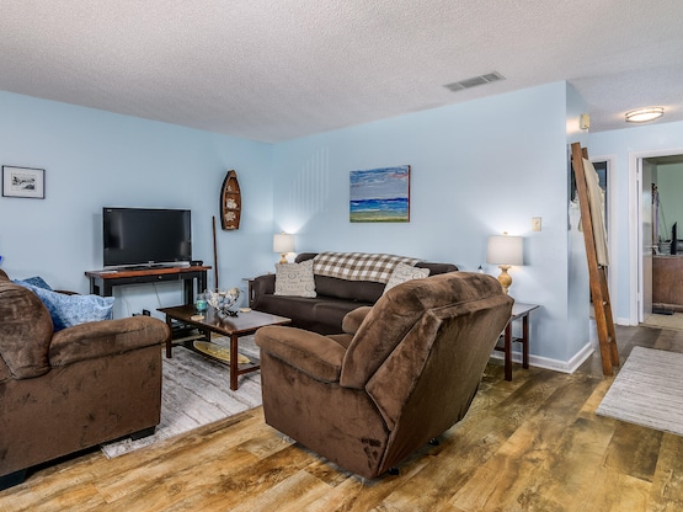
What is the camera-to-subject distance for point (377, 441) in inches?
72.2

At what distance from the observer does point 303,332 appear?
2.16m

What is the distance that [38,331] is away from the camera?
1870 mm

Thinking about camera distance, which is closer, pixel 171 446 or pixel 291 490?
pixel 291 490

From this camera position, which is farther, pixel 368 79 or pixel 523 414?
pixel 368 79

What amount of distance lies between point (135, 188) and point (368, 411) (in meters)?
3.92

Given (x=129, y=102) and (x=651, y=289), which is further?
(x=651, y=289)

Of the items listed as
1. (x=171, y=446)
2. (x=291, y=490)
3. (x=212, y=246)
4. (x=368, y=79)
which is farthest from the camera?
(x=212, y=246)

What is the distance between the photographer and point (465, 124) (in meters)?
4.13

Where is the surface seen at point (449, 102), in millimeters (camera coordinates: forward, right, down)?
(4129, 1024, -1454)

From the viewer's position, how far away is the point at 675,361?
388 centimetres

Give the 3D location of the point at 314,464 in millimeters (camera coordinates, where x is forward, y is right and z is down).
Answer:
(2116, -135, 1028)

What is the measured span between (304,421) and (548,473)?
1.20 m

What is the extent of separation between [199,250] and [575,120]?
416 cm

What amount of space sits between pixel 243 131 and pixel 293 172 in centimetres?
88

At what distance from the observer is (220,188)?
5.43 meters

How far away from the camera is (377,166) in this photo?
15.9ft

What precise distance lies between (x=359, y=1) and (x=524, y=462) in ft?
8.29

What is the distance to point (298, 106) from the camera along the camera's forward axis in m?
4.20

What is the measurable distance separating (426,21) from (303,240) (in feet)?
11.6

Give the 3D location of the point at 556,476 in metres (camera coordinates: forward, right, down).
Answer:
(2.06, 1.02, 1.04)

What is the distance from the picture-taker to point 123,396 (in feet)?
7.24

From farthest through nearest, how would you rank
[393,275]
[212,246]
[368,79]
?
[212,246], [393,275], [368,79]
